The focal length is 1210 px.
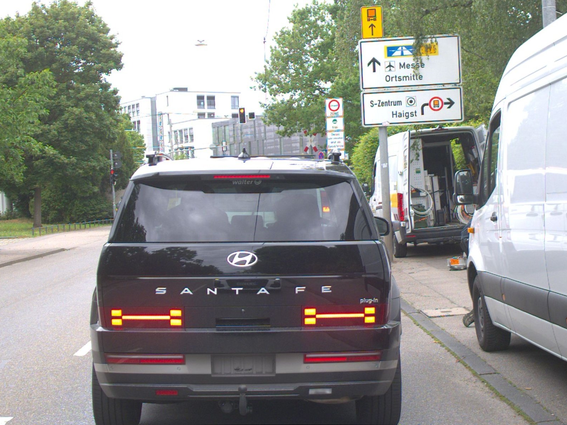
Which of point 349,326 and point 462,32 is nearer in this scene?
point 349,326

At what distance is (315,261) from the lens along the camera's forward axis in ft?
21.8

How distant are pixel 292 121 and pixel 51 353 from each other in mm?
55195

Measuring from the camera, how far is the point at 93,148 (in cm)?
6058

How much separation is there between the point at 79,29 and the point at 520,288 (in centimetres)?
5329

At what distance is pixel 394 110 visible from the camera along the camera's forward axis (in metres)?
24.1

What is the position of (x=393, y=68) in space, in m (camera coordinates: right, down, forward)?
(2.17, -2.84, 24.03)

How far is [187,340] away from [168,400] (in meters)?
0.34

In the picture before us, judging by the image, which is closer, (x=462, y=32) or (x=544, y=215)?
(x=544, y=215)

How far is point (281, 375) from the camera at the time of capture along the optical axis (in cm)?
670

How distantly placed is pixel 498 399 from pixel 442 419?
959 mm

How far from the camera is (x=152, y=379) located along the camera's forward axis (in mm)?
6668

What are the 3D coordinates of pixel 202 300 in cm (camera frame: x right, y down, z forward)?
(-44, 48, 666)

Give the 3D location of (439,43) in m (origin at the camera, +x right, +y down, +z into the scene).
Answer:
(3.08, -3.30, 23.87)

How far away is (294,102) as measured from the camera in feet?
214

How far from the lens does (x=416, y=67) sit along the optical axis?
24.0 meters

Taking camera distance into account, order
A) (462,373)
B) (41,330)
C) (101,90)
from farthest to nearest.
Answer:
(101,90) > (41,330) > (462,373)

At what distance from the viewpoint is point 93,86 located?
59.6m

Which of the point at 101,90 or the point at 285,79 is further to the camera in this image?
the point at 285,79

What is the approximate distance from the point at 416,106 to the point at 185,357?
17.9 m

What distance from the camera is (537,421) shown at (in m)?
7.85

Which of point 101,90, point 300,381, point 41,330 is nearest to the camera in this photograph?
point 300,381

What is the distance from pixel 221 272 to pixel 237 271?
13cm
